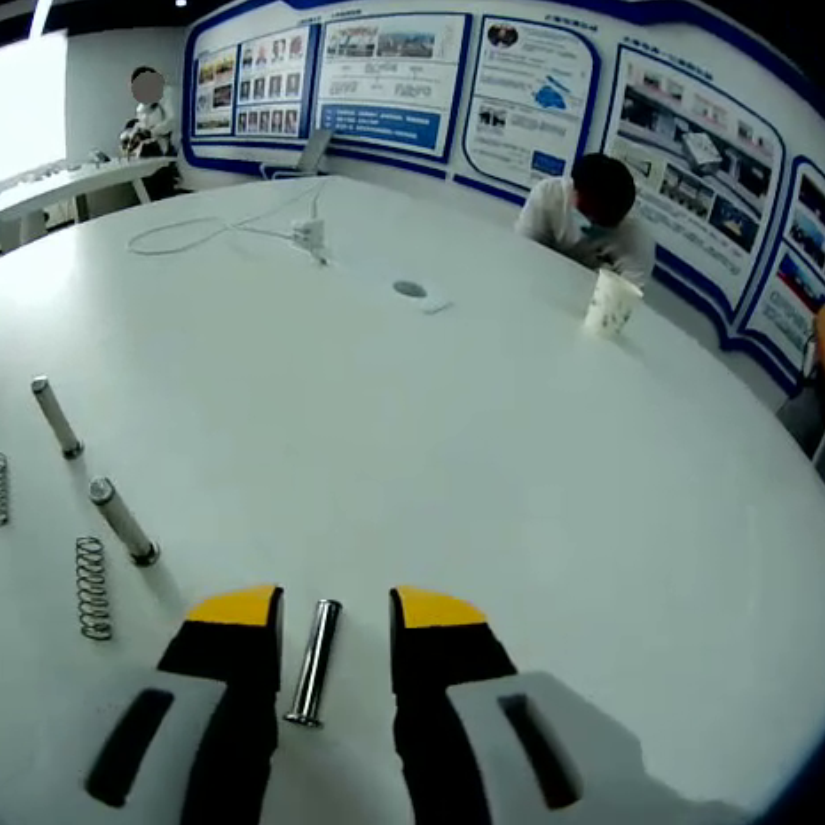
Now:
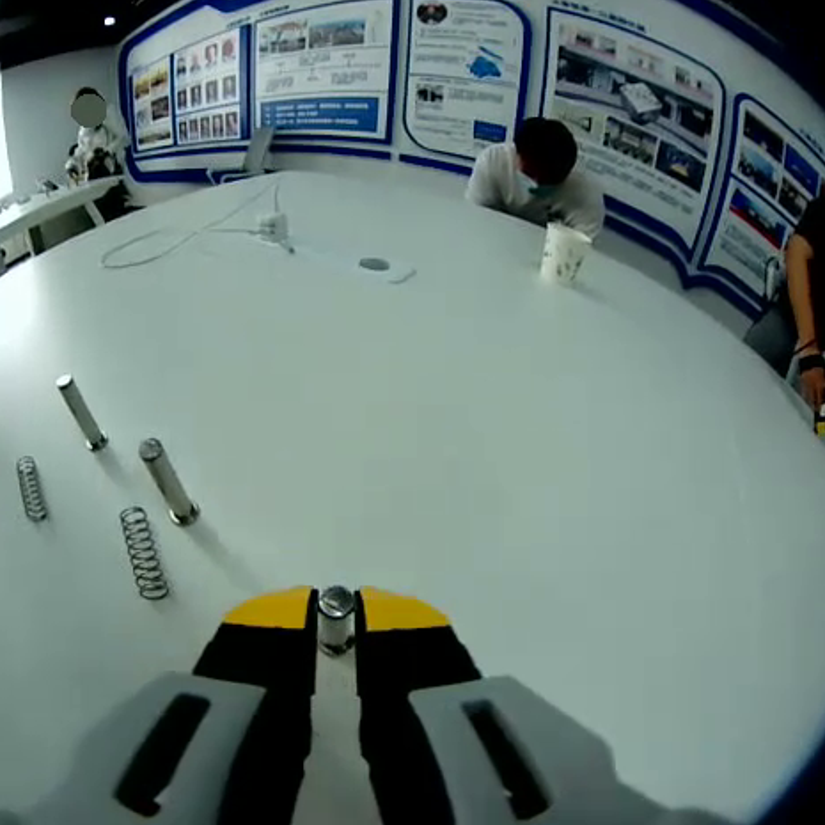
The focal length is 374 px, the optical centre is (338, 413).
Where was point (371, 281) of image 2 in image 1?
[404, 306]
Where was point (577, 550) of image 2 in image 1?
[571, 660]
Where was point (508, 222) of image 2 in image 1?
[556, 261]
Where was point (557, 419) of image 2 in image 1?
[581, 501]
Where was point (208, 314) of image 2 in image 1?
[219, 322]
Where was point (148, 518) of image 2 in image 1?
[104, 551]
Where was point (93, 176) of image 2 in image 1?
[145, 154]
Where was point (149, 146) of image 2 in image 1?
[207, 132]
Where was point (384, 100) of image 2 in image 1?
[445, 117]
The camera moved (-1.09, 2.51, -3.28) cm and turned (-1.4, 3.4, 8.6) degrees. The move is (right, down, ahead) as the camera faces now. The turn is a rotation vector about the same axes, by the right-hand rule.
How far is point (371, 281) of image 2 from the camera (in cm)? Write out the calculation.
Same point in image 1: (404, 306)
Lens distortion: small
With the camera's turn undone = (404, 306) rotated by (1.4, -3.4, -8.6) degrees = (364, 290)
Parallax in y = 290 - 281 = 9 px, too small to triangulate
Depth: about 40.4 cm
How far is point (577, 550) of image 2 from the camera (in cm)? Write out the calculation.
Same point in image 1: (571, 660)
Lens distortion: too large to triangulate
Depth: about 17.7 cm
